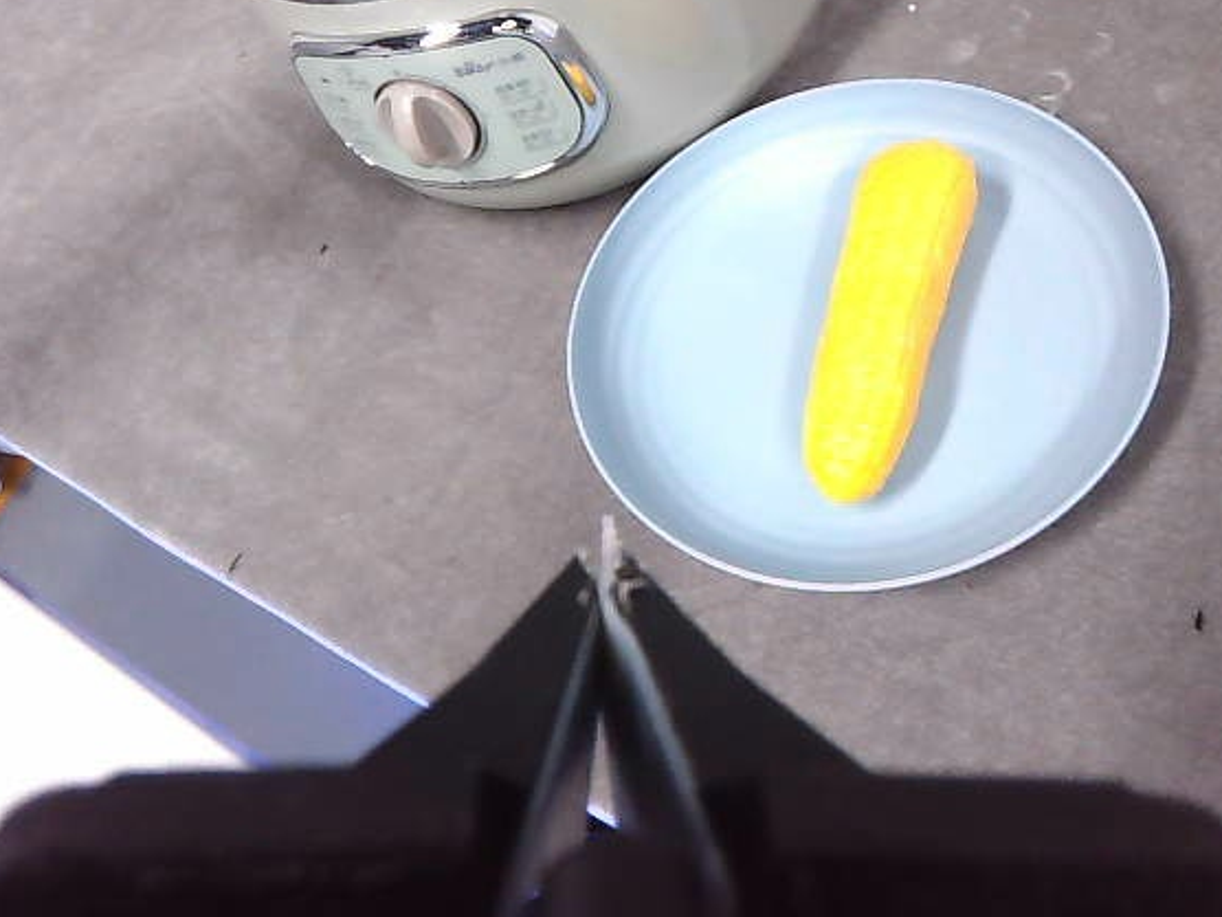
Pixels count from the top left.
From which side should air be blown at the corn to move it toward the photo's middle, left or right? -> right
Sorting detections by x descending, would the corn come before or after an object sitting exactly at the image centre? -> before
